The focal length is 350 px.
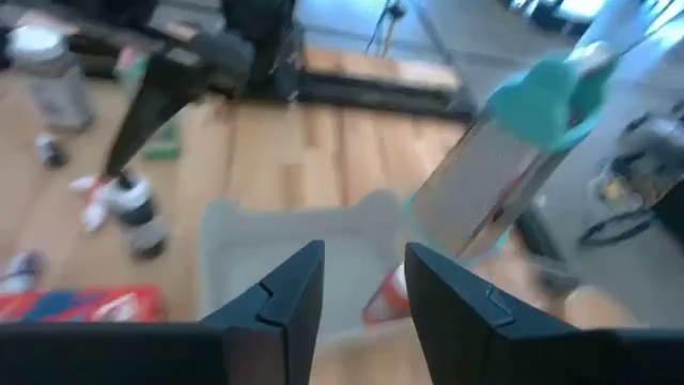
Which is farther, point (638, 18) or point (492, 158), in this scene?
point (638, 18)

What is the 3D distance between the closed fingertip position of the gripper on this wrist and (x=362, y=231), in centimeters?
30.0

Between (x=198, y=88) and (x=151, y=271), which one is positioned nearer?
(x=198, y=88)

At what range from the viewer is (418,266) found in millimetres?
91

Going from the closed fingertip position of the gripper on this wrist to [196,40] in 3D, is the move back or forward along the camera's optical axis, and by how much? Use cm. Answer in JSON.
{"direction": "forward", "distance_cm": 8.5}

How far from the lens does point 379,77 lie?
63.1cm

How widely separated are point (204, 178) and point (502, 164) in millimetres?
331

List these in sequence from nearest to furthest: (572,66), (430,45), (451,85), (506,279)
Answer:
1. (572,66)
2. (506,279)
3. (451,85)
4. (430,45)

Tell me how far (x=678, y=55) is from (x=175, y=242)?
5466 mm

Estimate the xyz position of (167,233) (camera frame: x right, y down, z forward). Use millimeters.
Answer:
(-181, 41, 363)

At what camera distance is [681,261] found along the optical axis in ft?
5.89

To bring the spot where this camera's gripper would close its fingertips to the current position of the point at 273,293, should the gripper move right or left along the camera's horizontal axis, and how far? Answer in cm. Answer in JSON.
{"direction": "left", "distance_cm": 2.4}

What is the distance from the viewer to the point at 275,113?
0.52 m

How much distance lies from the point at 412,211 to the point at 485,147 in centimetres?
13.7

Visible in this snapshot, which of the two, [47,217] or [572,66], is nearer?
[572,66]

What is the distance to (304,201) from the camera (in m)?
0.43

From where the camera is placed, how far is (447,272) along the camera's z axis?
0.08 meters

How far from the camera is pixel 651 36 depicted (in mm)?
3902

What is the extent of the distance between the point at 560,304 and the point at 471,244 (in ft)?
0.38

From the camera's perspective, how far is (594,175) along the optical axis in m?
2.15

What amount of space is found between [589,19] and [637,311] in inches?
136.79

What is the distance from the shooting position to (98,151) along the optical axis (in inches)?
16.10

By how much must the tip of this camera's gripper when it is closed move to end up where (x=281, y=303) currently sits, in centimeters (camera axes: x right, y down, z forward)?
(-2.2, 0.2, -4.3)

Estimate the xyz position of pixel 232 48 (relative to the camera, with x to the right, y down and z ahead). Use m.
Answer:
(-0.062, -0.084, 0.199)

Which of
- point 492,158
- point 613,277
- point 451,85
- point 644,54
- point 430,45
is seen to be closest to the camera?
point 492,158

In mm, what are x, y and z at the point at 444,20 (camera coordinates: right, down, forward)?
(966, -1600, 3179)

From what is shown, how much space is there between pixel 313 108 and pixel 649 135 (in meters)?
3.00
